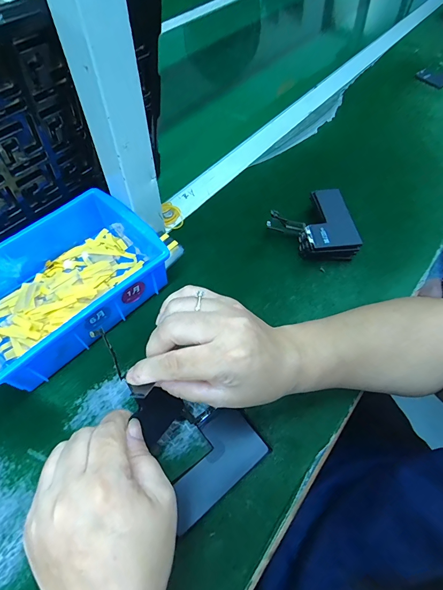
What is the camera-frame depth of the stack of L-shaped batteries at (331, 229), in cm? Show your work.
Opposite edges: (332, 189), (332, 260)
True size across the line of sight ~ 9.1 cm
Apparent size = 260 - 189 = 71 px
Focal length ~ 330 px
Depth = focal length * true size / apparent size = 330 * 9.1 / 71 = 42.3 cm
